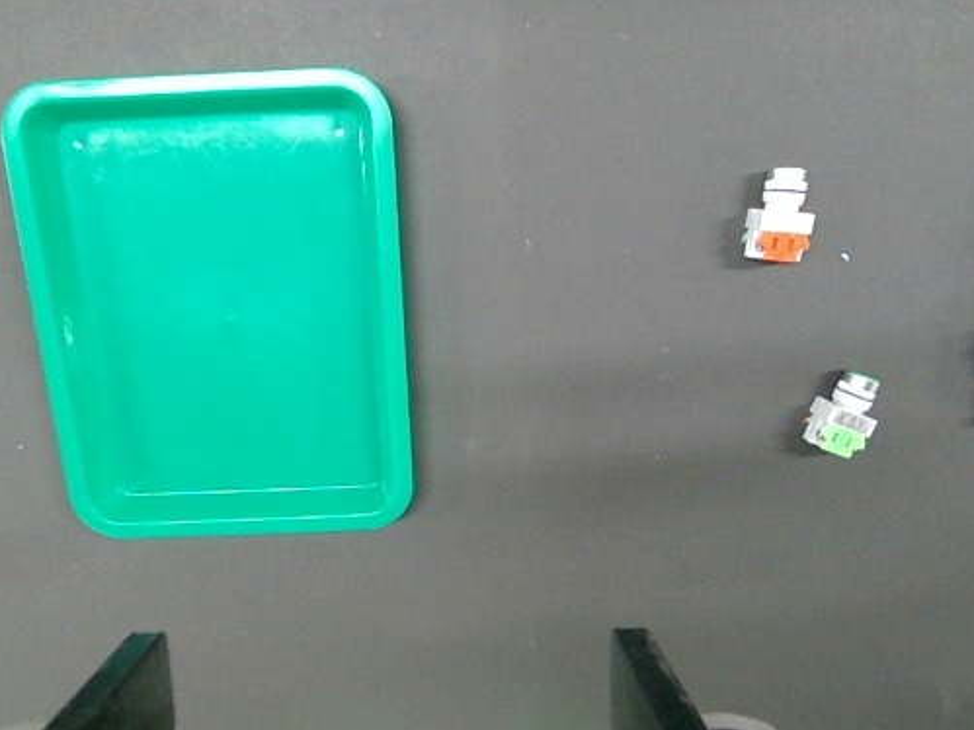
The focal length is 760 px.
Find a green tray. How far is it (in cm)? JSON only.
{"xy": [207, 215], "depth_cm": 54.6}
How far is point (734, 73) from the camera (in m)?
0.519
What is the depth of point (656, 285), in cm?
56.0
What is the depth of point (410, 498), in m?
0.578
